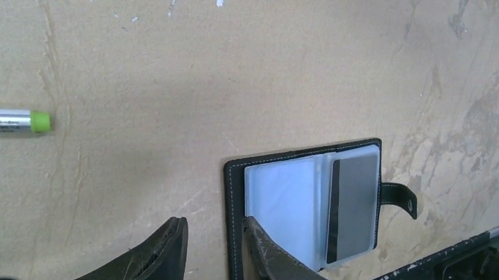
right or left: where does the green cap at (40, 118) have to go to get to the card holder at (312, 192)?
A) right B) left
A
For the card holder at (312, 192) to reach the green cap at (40, 118), which vertical direction in the image does it need to move?
A) down B) up
B
The card holder at (312, 192) is fixed. To meet it, should the green cap at (40, 118) go farther from the camera or closer to the camera? Pick one of those two.
A) farther B) closer
A
